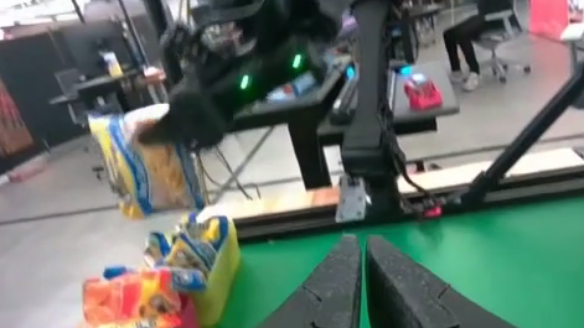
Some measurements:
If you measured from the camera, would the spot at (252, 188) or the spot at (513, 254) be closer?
the spot at (513, 254)
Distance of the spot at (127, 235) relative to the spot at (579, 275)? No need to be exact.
about 2.9 m
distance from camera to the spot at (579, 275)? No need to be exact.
about 0.4 m
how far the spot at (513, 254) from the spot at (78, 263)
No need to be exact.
about 2.8 m
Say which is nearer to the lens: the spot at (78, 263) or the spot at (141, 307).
the spot at (141, 307)
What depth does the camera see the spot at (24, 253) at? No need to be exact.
about 3.1 m
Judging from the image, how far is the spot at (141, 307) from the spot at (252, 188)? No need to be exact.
about 2.6 m
